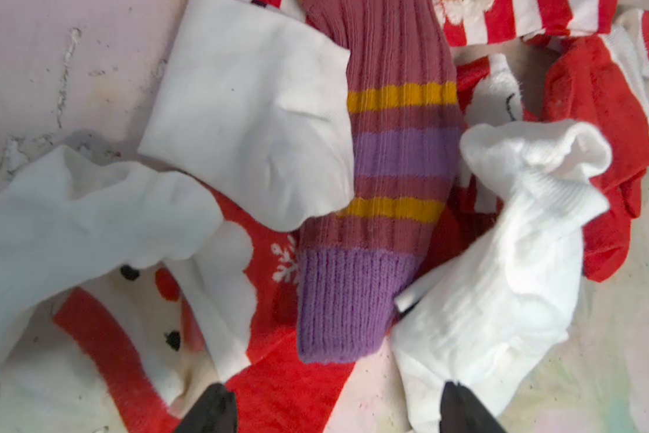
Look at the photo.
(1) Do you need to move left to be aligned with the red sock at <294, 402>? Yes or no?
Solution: Yes.
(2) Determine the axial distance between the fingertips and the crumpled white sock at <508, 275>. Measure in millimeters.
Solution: About 44 millimeters.
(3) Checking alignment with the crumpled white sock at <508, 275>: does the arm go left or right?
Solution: Right.
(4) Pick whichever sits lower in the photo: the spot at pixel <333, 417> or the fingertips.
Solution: The spot at pixel <333, 417>.
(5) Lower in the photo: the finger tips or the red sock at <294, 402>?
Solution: The red sock at <294, 402>.
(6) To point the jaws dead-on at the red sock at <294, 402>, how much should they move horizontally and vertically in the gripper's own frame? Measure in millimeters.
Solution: 20 millimeters left; 76 millimeters down.
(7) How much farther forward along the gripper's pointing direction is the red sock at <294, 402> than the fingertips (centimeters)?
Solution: About 4.7 centimeters.
